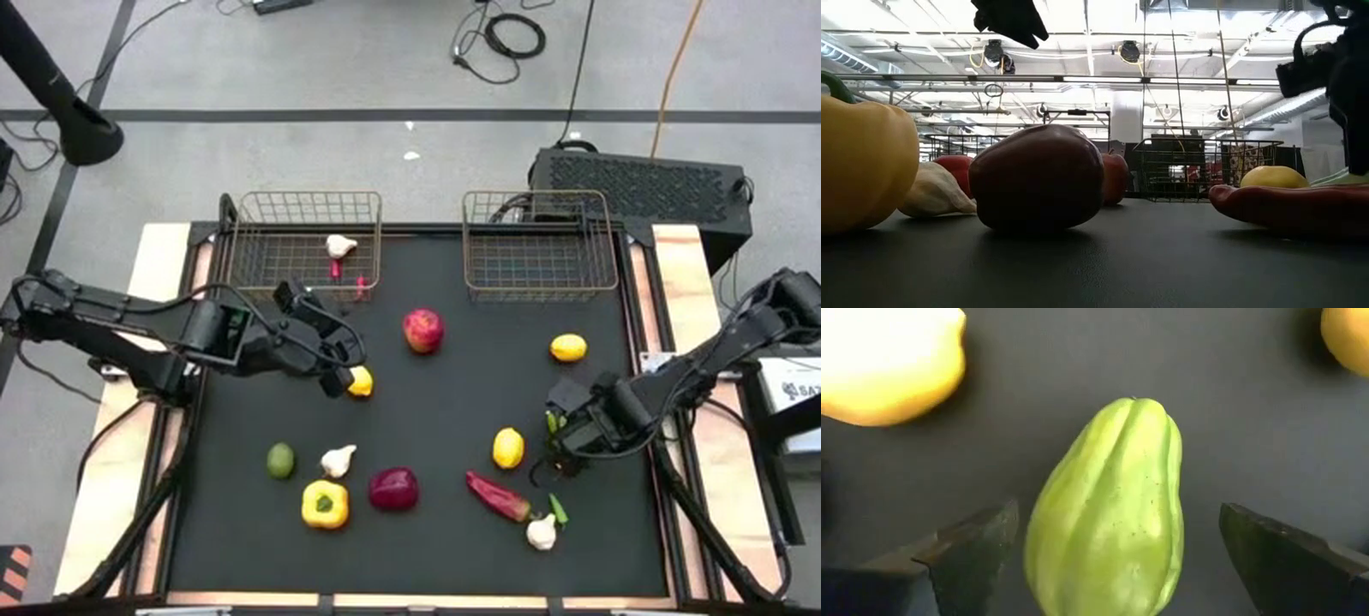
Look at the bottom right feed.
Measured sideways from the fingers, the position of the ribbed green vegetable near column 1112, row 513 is 0.2 in left.
